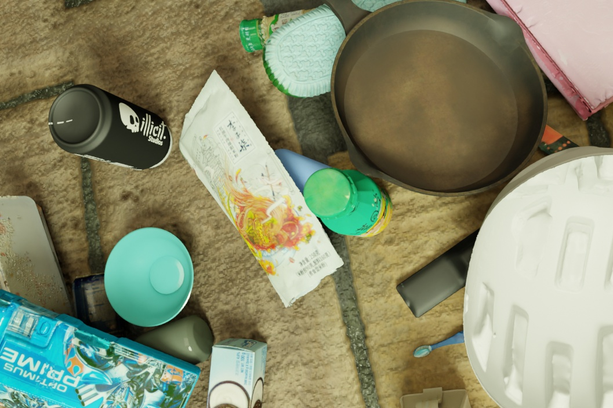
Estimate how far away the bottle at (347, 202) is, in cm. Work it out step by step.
Edge pixels: (305, 203), (391, 203)
True size: about 9.0 cm
Size in the image = 391 - 305 = 86 px
Focal length: about 530 px
Depth = focal length * true size / size in the image = 530 * 9.0 / 86 = 55.5 cm
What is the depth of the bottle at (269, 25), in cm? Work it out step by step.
Edge pixels: (240, 22), (312, 9)
True size: about 9.3 cm
Size in the image = sqrt((312 - 240)^2 + (22 - 9)^2) = 73 px
Depth = focal length * true size / size in the image = 530 * 9.3 / 73 = 67.5 cm
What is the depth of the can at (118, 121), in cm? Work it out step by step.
Edge pixels: (50, 109), (172, 147)
True size: about 15.7 cm
Size in the image = sqrt((172 - 50)^2 + (147 - 109)^2) = 128 px
Depth = focal length * true size / size in the image = 530 * 15.7 / 128 = 65.0 cm
